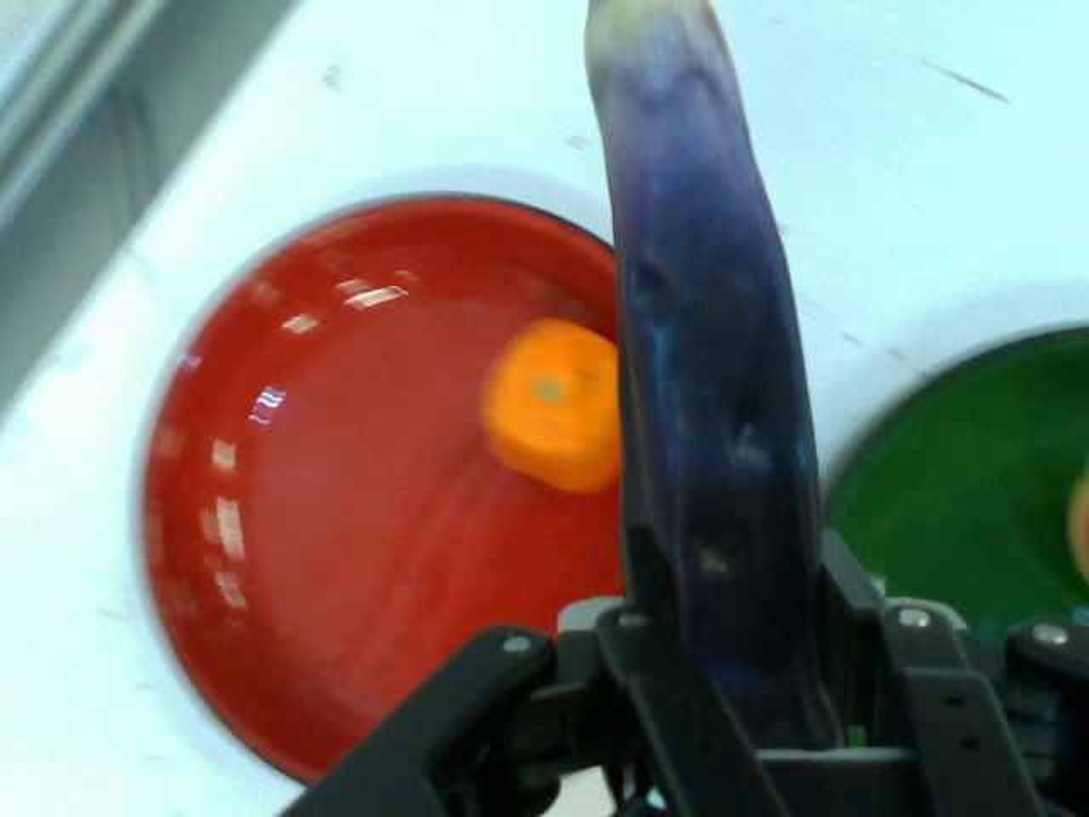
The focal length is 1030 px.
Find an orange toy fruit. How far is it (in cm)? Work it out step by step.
Pixel: (550, 395)
Opposite edges: (552, 320), (552, 485)
Span in pixels = 485 - 320 = 165 px
Physical span ~ 6.5 cm
Depth = focal length * physical span / span in pixels = 1030 * 6.5 / 165 = 40.6 cm
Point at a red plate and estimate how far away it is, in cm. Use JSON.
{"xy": [337, 528], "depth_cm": 44.4}
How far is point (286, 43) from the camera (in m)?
0.510
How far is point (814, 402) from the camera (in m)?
0.420
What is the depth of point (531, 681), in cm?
12.9
